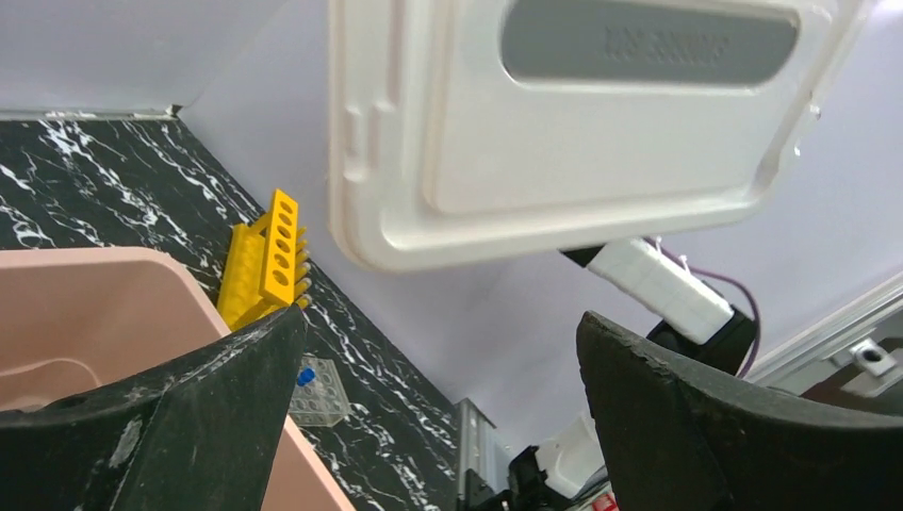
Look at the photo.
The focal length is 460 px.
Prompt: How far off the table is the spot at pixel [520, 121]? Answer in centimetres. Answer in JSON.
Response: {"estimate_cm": 37.6}

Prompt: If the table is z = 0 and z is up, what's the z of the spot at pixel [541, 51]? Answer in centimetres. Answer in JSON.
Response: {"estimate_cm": 40.2}

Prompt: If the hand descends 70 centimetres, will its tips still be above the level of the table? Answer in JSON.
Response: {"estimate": false}

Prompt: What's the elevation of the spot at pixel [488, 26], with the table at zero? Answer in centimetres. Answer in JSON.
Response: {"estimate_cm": 38.8}

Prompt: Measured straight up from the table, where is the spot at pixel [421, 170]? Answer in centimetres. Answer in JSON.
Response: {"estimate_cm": 32.5}

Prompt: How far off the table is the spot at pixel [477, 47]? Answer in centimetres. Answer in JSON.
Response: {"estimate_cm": 38.0}

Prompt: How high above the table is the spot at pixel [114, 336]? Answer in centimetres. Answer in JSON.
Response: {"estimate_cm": 8.2}

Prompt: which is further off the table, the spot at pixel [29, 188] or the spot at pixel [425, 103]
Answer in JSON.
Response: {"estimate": "spot at pixel [425, 103]"}

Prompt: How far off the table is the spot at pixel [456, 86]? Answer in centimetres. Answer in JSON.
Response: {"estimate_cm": 36.3}

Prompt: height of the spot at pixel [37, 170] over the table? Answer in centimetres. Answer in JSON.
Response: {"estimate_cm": 0.0}

